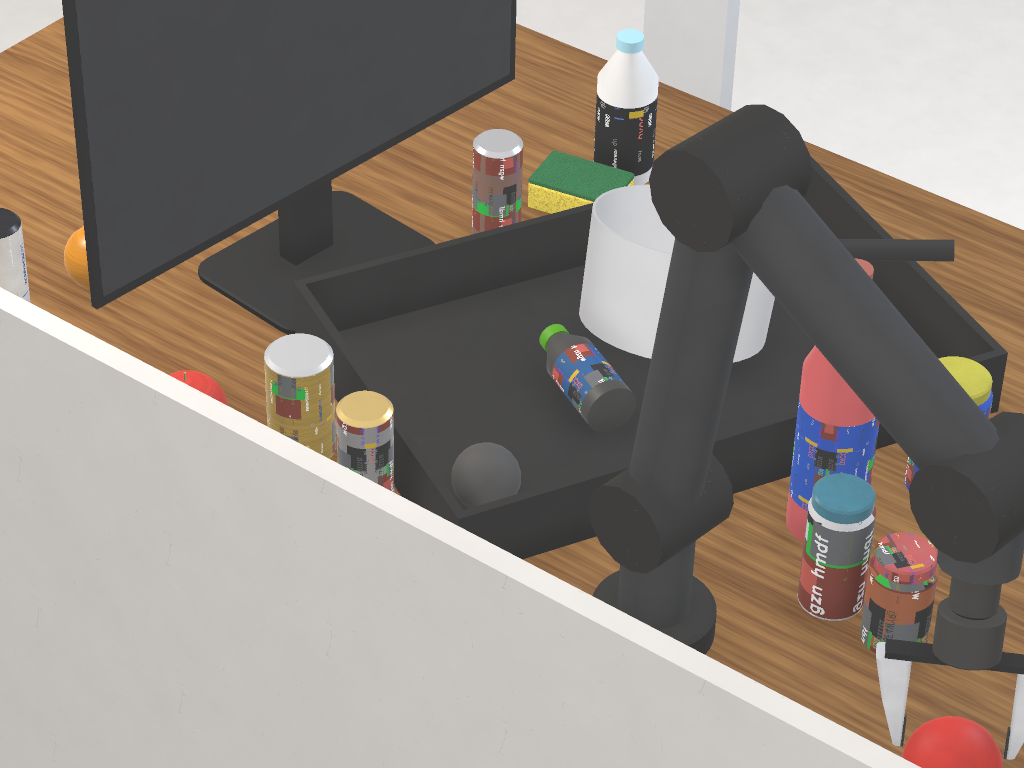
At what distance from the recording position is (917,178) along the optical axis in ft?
14.746

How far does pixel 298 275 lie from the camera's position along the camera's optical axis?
9.359 ft

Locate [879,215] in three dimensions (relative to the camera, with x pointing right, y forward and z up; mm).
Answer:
(407, 2978, 187)

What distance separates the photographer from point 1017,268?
290.5 centimetres

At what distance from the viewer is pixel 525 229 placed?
2822 mm

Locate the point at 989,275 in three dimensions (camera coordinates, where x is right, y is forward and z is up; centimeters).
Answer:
(51.4, 289.4, 11.7)

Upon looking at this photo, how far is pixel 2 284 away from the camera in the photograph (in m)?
2.725

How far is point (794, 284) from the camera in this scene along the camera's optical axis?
6.825 feet

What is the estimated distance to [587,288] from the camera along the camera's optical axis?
8.936 ft

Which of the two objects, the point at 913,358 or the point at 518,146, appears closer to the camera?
the point at 913,358

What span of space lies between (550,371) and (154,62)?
19.75 inches

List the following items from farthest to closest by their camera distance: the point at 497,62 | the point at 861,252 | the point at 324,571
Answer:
the point at 497,62 → the point at 861,252 → the point at 324,571

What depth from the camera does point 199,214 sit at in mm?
2696

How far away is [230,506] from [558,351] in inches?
27.02

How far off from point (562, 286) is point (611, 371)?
0.218 meters

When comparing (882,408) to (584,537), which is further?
(584,537)

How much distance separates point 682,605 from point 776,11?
2.678 metres
